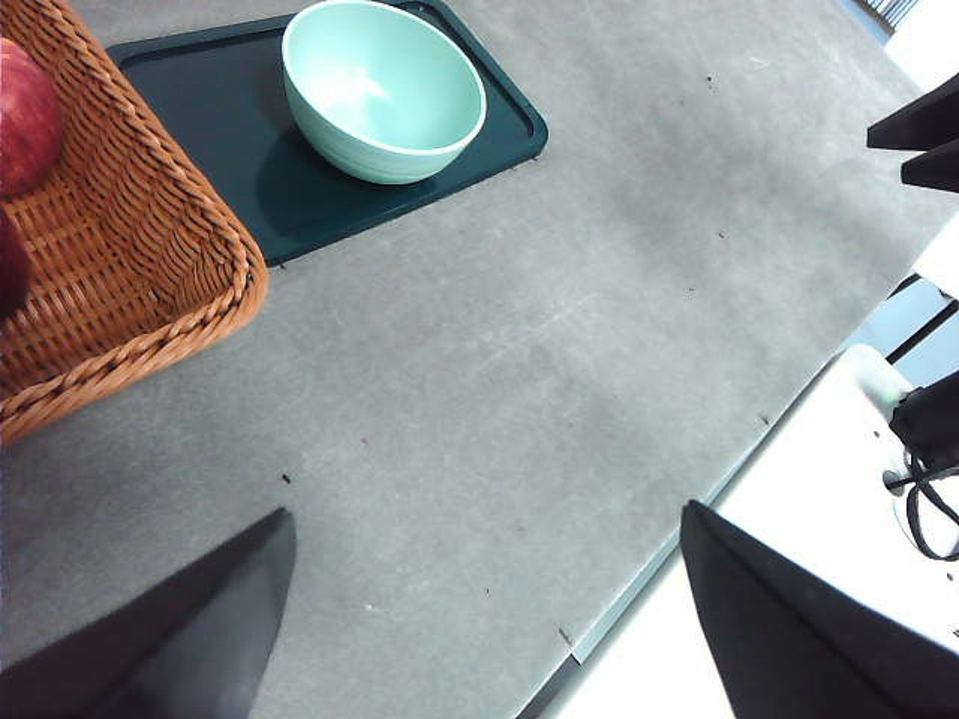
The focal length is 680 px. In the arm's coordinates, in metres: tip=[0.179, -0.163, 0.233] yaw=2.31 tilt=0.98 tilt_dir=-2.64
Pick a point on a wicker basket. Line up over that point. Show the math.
Wicker basket: pixel (147, 268)
Spot straight below the gripper: (328, 691)
Error right in the picture ≈ -0.114 m
Error up in the picture ≈ 0.178 m
Picture right, in the arm's axes = (cos(yaw), sin(yaw)) = (cos(2.31), sin(2.31)) = (-0.674, 0.739)
Picture up, in the arm's axes = (-sin(yaw), cos(yaw)) = (-0.739, -0.674)
Move = error right × picture right + error up × picture up = -0.114 × (-0.674, 0.739) + 0.178 × (-0.739, -0.674) = (-0.055, -0.204) m
Goal = tip + move = (0.179, -0.163) + (-0.055, -0.204) = (0.124, -0.367) m
Length of the move = √((-0.055)² + (-0.204)²) = 0.211 m
Lined up before the move (within 0.02 m)? 0.211 ≥ 0.02, so no
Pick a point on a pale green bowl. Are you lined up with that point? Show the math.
Pale green bowl: pixel (387, 98)
Spot straight below the gripper: (328, 691)
Error right in the picture ≈ -0.010 m (as if seen from straight overhead; perspective puts the point's pixel right of the landing spot)
Error up in the picture ≈ 0.357 m
Picture right, in the arm's axes = (cos(yaw), sin(yaw)) = (cos(2.31), sin(2.31)) = (-0.674, 0.739)
Picture up, in the arm's axes = (-sin(yaw), cos(yaw)) = (-0.739, -0.674)
Move = error right × picture right + error up × picture up = -0.010 × (-0.674, 0.739) + 0.357 × (-0.739, -0.674) = (-0.257, -0.248) m
Goal = tip + move = (0.179, -0.163) + (-0.257, -0.248) = (-0.078, -0.411) m
Length of the move = √((-0.257)² + (-0.248)²) = 0.357 m
Lined up (within 0.02 m)? 0.357 ≥ 0.02, so no
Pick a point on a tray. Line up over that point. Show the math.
Tray: pixel (225, 108)
Spot straight below the gripper: (328, 691)
Error right in the picture ≈ -0.104 m
Error up in the picture ≈ 0.312 m
Picture right, in the arm's axes = (cos(yaw), sin(yaw)) = (cos(2.31), sin(2.31)) = (-0.674, 0.739)
Picture up, in the arm's axes = (-sin(yaw), cos(yaw)) = (-0.739, -0.674)
Move = error right × picture right + error up × picture up = -0.104 × (-0.674, 0.739) + 0.312 × (-0.739, -0.674) = (-0.160, -0.287) m
Goal = tip + move = (0.179, -0.163) + (-0.160, -0.287) = (0.019, -0.450) m
Length of the move = √((-0.160)² + (-0.287)²) = 0.329 m
Lined up before the move (within 0.02 m)? 0.329 ≥ 0.02, so no
